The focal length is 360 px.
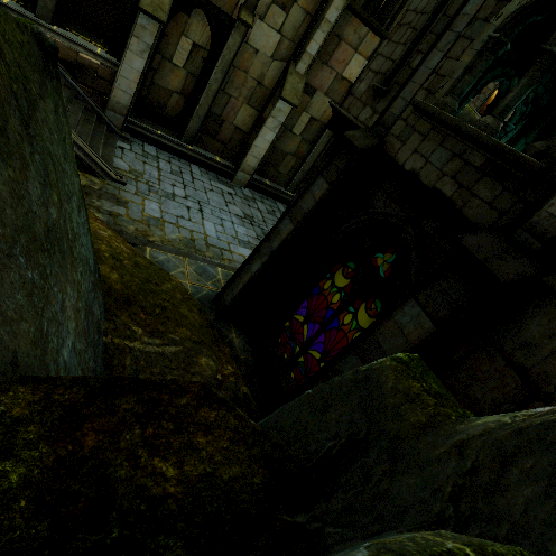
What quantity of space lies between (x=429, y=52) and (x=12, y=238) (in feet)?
23.4

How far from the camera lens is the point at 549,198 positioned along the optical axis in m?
4.13

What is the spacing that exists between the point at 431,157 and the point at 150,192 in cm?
938

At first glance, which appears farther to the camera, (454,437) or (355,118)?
(355,118)

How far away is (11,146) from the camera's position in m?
2.08

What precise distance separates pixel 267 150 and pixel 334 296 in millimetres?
8090

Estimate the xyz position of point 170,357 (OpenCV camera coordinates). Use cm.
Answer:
(-199, 144, 661)

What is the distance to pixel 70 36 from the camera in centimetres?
1212

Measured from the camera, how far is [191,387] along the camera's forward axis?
80.8 inches

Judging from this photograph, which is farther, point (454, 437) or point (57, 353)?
point (57, 353)

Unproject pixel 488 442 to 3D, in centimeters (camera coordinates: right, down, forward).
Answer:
(78, 61, 140)

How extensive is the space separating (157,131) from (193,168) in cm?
213

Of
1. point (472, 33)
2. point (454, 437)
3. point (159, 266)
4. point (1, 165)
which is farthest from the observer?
point (159, 266)

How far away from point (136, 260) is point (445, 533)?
8137 mm

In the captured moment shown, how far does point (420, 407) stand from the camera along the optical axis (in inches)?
69.9

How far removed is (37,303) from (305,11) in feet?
53.4

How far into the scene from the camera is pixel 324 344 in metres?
10.7

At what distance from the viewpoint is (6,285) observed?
1.88 meters

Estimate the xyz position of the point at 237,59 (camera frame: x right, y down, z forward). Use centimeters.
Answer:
(-172, -911, 1452)

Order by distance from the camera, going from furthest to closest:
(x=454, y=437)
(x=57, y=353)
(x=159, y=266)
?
(x=159, y=266), (x=57, y=353), (x=454, y=437)

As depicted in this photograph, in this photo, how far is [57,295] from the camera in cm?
270

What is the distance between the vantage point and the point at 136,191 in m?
11.6

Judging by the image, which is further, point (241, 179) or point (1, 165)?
point (241, 179)
